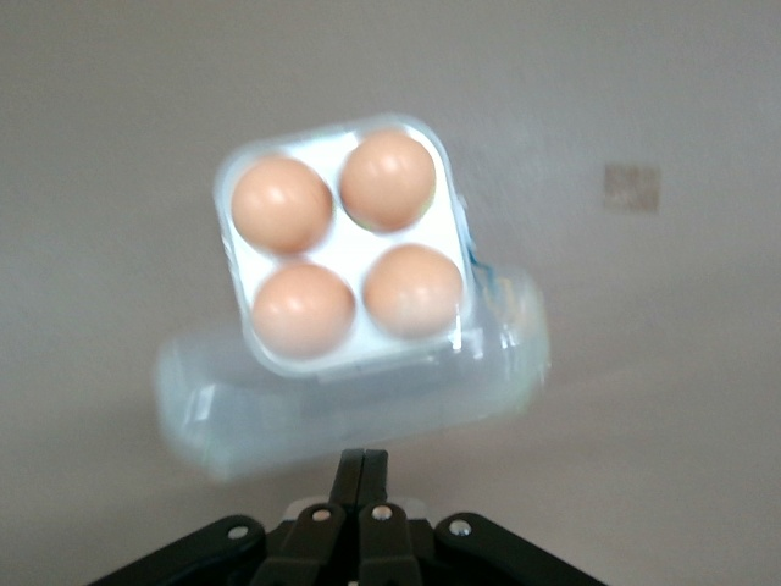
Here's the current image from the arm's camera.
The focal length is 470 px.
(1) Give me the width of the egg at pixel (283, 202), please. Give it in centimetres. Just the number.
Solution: 4.3
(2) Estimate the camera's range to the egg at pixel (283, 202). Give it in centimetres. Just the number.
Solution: 18.4
